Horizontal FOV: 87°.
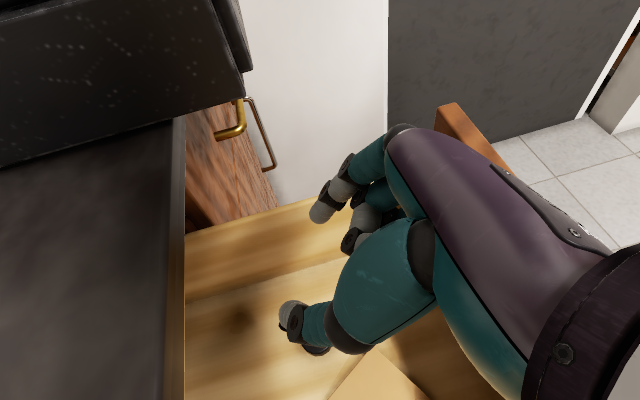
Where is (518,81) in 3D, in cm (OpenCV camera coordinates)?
(65.9, -39.4, 112.0)

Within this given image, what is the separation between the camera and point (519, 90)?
1154mm

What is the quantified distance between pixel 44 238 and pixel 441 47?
1.004 m

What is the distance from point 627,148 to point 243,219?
153.0 centimetres

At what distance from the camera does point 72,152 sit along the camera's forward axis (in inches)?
11.01

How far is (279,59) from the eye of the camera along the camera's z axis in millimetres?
735

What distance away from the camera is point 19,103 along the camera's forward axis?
23.9cm

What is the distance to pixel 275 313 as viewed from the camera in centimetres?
37.6

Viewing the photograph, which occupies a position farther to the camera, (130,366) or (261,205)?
(261,205)

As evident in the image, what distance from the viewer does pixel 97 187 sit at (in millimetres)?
250

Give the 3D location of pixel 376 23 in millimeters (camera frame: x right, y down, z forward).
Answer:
(121, -379, 725)

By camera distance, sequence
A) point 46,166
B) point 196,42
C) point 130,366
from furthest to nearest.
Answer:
point 46,166 > point 196,42 > point 130,366

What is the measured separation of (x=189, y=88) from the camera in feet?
0.855

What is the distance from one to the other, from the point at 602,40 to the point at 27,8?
1434 millimetres

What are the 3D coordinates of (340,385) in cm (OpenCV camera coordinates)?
(1.9, 17.6, 32.0)

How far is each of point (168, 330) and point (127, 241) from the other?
0.223 ft

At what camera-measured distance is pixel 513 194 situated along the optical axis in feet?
0.298

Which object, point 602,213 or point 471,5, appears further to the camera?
point 602,213

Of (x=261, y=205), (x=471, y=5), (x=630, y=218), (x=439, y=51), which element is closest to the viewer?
(x=261, y=205)

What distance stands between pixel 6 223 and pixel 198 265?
0.150 metres

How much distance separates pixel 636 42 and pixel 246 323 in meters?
1.475

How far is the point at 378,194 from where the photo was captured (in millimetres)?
173

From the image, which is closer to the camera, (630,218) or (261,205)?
(261,205)
